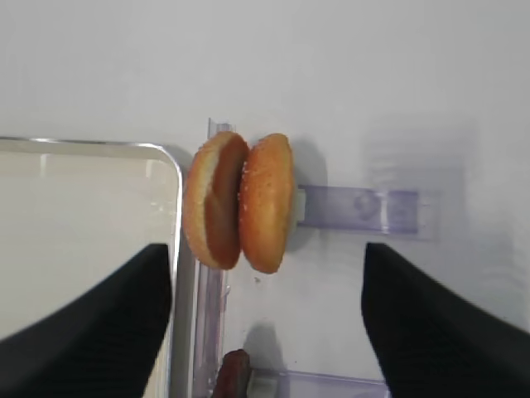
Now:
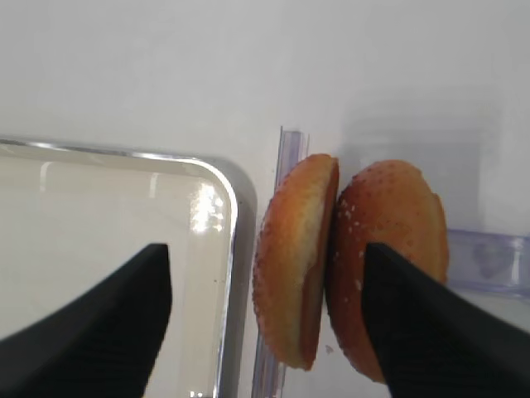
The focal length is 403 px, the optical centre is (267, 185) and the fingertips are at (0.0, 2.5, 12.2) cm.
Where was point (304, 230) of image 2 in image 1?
[204, 171]
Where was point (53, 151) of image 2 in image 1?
[47, 143]
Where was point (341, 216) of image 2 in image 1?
[242, 170]
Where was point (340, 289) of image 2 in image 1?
[239, 214]
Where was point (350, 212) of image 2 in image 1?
[244, 166]
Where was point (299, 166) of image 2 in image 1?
[211, 137]
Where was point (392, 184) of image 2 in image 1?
[265, 145]
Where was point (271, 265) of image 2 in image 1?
[188, 195]
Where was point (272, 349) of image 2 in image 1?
[191, 246]
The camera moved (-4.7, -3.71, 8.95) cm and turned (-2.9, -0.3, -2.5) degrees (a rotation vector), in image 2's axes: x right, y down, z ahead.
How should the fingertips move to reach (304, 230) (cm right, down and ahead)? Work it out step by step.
In image 1: (204, 171)
Lens distortion: small
Without the rotation = (204, 171) rotated by (2.9, 0.3, 2.5) degrees = (207, 148)
Parallax in x = 207 - 304 = -97 px
Pixels from centre = 207 - 267 = -60 px
Depth = (focal length * move right - pixels from centre * move ahead) / parallax = (403 * (-4.7) - (-60) * 8.95) / (-97) = (-1894.1 - (-537)) / (-97) = -1357.1 / (-97) = 14.0 cm
Right of the camera = (x - centre x) * depth / focal length = (304 - 267) * 14.0 / 403 = 1.3 cm
Down from the camera = (y - centre y) * depth / focal length = (230 - 185) * 14.0 / 403 = 1.6 cm
From the fingertips = (right, down, depth) - fingertips = (1.3, 1.6, 14.0) - (0.0, 2.5, 12.2) = (1.3, -0.9, 1.8) cm
Between the fingers? no
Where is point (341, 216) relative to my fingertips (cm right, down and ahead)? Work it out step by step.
In image 1: (242, 170)
Lens distortion: small
Without the rotation = (242, 170) rotated by (2.9, 0.3, 2.5) degrees = (245, 148)
Parallax in x = 245 - 341 = -96 px
Pixels from centre = 245 - 267 = -22 px
Depth = (focal length * move right - pixels from centre * move ahead) / parallax = (403 * (-4.7) - (-22) * 8.95) / (-96) = (-1894.1 - (-196.9)) / (-96) = -1697.2 / (-96) = 17.7 cm
Right of the camera = (x - centre x) * depth / focal length = (341 - 267) * 17.7 / 403 = 3.3 cm
Down from the camera = (y - centre y) * depth / focal length = (216 - 185) * 17.7 / 403 = 1.4 cm
From the fingertips = (right, down, depth) - fingertips = (3.3, 1.4, 17.7) - (0.0, 2.5, 12.2) = (3.3, -1.1, 5.5) cm
Between the fingers? no
